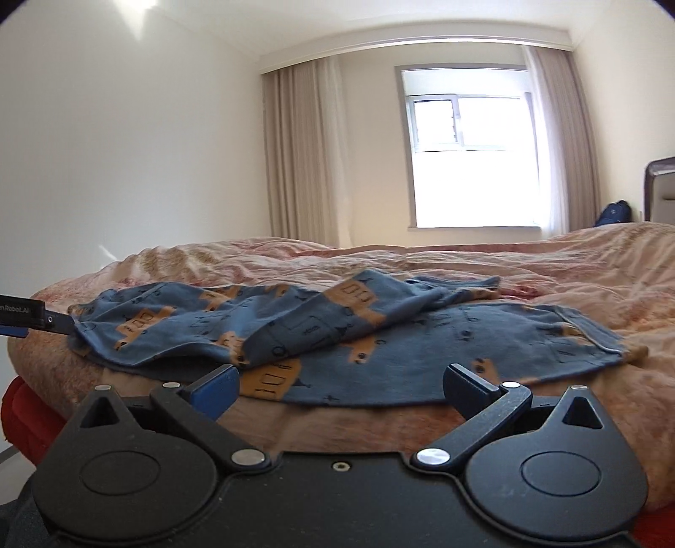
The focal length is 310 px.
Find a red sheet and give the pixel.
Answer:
(25, 417)

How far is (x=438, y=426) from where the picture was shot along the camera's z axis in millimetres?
162

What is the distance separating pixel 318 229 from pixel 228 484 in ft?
9.588

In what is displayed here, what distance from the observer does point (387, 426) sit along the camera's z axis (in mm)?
171

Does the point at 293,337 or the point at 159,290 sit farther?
the point at 159,290

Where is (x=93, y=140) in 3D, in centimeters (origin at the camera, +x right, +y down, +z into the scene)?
(-131.0, -79.4, 112.4)

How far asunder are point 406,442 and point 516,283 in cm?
33.2

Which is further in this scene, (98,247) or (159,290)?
(98,247)

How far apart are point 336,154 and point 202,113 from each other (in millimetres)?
1277

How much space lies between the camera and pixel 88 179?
3.768 feet

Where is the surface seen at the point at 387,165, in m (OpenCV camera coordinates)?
(0.430, -1.175, 2.763)

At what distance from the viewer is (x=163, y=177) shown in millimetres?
1687

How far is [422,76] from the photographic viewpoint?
2.590 metres

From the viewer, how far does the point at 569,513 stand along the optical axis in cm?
3.3

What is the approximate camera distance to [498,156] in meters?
3.005

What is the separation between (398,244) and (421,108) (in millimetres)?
1747

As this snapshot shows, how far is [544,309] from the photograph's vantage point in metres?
0.265

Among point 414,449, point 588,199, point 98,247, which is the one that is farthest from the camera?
point 588,199
